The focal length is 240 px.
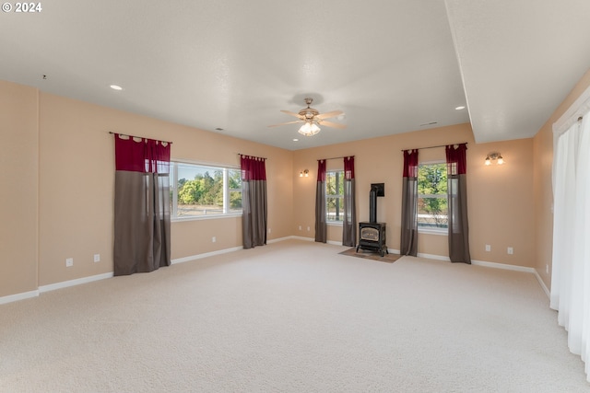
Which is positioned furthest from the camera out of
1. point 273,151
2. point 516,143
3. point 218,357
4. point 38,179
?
point 273,151

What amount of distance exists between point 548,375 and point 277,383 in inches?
80.7

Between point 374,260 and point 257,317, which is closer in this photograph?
point 257,317

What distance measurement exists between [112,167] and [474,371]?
209 inches

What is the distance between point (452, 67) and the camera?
2652mm

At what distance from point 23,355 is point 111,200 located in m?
2.49

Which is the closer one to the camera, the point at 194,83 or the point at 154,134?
the point at 194,83

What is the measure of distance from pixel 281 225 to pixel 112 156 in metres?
4.44

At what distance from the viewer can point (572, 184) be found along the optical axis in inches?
92.4

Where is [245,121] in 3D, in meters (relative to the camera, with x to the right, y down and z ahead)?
(-0.96, -1.46, 4.68)

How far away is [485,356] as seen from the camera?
80.0 inches

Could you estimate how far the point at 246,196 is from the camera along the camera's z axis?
20.0 feet

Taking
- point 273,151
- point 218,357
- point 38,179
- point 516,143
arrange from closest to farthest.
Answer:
point 218,357
point 38,179
point 516,143
point 273,151

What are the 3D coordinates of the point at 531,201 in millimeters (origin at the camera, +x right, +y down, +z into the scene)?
(4232, 82, 4285)

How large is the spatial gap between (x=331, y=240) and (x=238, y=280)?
11.6ft

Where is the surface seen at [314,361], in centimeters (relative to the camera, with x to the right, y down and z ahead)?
(16, 136, 198)

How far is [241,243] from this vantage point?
6.10m

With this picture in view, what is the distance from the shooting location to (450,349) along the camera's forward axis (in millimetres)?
2131

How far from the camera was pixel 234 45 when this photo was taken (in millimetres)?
2299

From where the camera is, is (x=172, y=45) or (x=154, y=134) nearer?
(x=172, y=45)

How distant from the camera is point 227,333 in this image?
238cm

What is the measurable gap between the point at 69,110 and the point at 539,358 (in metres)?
6.29

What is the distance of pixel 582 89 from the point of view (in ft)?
7.19
